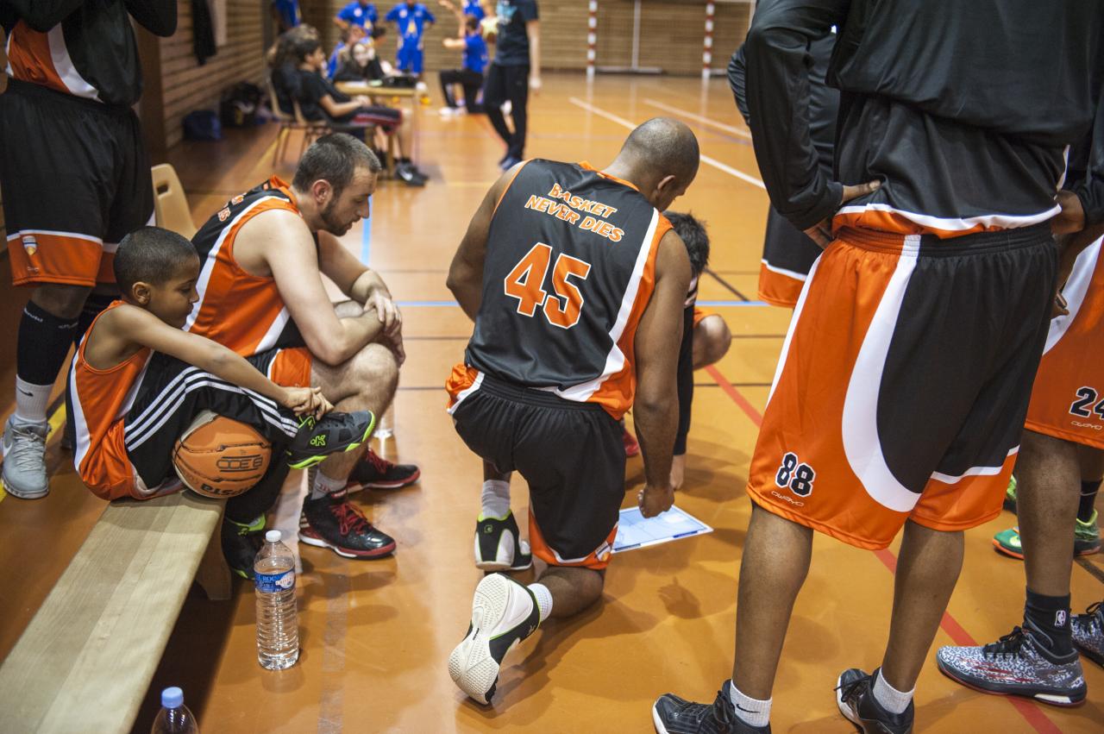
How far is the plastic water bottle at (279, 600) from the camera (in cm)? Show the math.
Edge pixels: (273, 529), (279, 670)
Physical size ≈ 35.9 cm
Apparent size = √((279 - 273)² + (670 - 529)²) = 141 px
Focal length ≈ 950 px
Depth = focal length × physical size / apparent size = 950 × 35.9 / 141 = 241.9 cm
